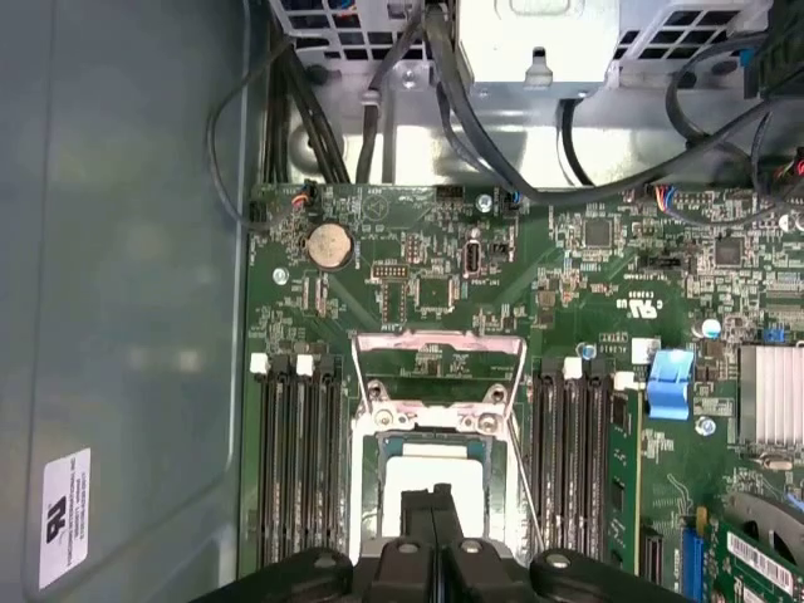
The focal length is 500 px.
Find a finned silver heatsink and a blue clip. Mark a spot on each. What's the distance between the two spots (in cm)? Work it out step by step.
Finned silver heatsink: pixel (771, 371), depth ≈ 21.2 cm
Blue clip: pixel (668, 382), depth ≈ 21.8 cm
Offset in the image plane ≈ 4.2 cm
Depth offset = 21.8 - 21.2 = 0.6 cm
Straight-line distance = √(offset in the image plane² + depth offset²) = √(4.2² + 0.6²) = 4.2 cm
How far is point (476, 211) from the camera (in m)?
0.231
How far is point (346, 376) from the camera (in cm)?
23.1
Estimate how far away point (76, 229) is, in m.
0.123
